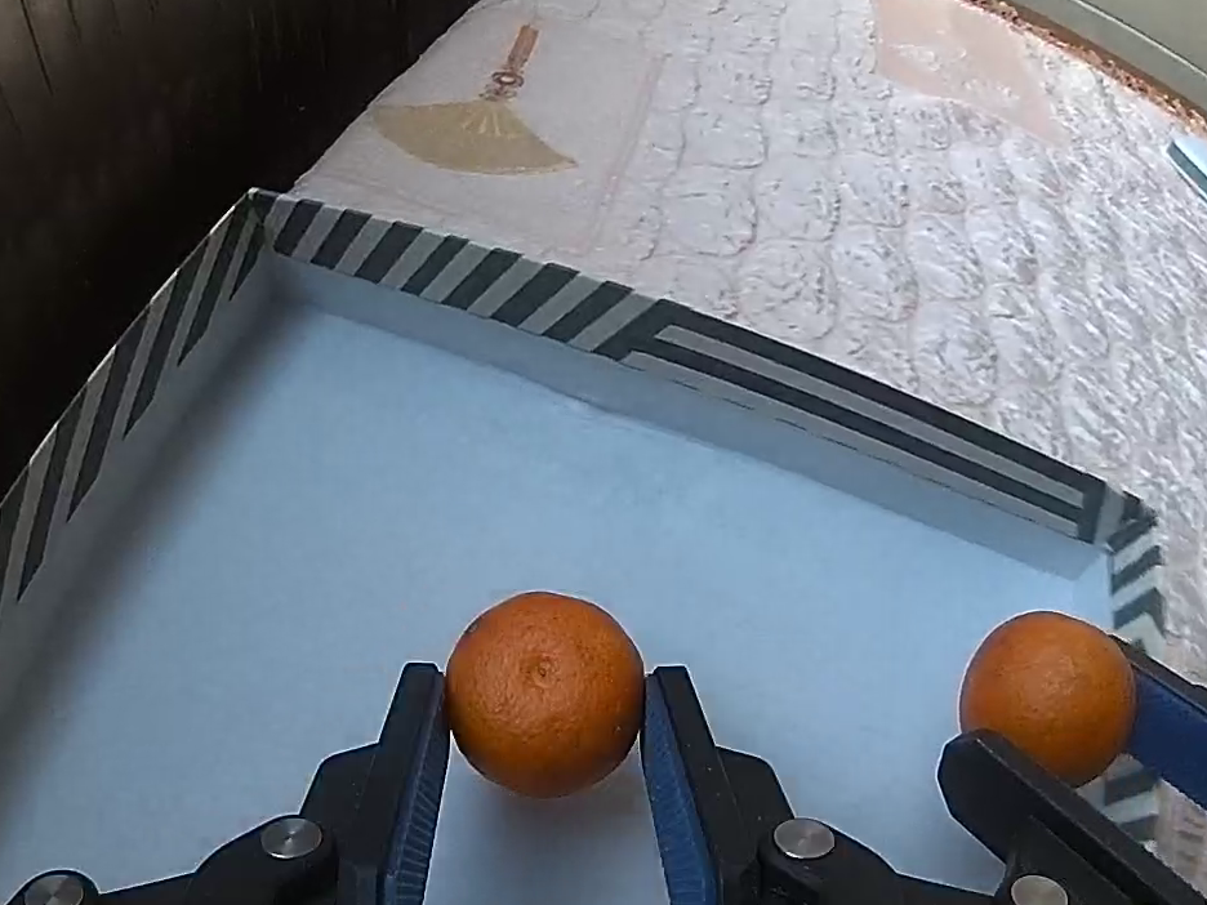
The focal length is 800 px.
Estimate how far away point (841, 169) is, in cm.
24.8
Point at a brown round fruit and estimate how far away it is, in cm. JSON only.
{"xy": [539, 682], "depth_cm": 11.3}
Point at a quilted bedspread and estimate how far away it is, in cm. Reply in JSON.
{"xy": [740, 117], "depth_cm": 25.8}
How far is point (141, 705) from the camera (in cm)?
14.2
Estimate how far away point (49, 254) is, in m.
0.261
